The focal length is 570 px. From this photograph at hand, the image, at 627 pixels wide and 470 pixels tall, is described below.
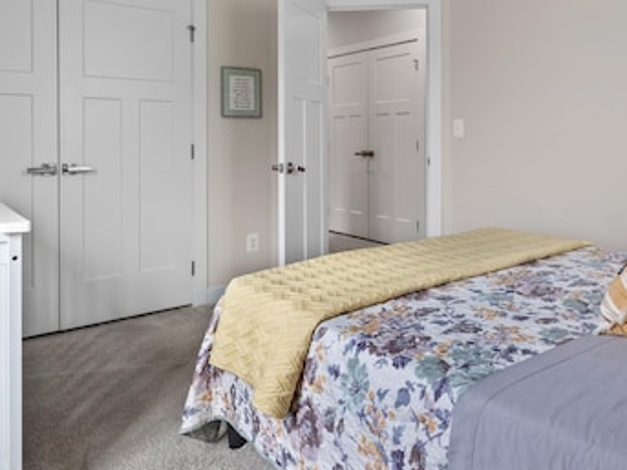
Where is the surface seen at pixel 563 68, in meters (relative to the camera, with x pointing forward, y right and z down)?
(2.84, 1.34, -0.89)

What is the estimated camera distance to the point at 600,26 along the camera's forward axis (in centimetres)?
264

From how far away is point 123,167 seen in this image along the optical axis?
3332 mm

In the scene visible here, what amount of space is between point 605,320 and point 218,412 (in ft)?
3.88

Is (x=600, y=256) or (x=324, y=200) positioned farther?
(x=324, y=200)

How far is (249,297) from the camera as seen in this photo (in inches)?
67.4

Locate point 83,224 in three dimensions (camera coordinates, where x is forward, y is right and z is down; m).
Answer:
(3.27, -1.26, -0.07)

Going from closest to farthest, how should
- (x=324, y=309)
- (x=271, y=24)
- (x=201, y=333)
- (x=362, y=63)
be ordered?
1. (x=324, y=309)
2. (x=201, y=333)
3. (x=271, y=24)
4. (x=362, y=63)

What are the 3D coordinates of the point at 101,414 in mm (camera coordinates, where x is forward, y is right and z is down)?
(2332, -801, 675)

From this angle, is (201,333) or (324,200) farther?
(324,200)

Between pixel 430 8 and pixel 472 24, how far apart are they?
32cm

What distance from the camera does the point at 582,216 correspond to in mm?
2863

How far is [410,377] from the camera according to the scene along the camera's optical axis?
1.20m

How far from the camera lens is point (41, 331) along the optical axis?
10.5 ft

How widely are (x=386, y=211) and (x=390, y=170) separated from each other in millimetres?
396

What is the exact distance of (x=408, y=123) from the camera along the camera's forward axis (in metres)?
5.12

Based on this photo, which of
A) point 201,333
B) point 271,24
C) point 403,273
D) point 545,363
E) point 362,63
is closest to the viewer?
point 545,363

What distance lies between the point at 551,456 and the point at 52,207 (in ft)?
9.47

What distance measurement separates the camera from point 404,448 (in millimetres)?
1203

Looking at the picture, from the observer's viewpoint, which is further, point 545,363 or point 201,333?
point 201,333

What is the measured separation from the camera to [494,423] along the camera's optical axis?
3.39 feet

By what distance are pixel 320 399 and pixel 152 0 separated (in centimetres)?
274

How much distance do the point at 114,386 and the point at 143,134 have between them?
1475 millimetres
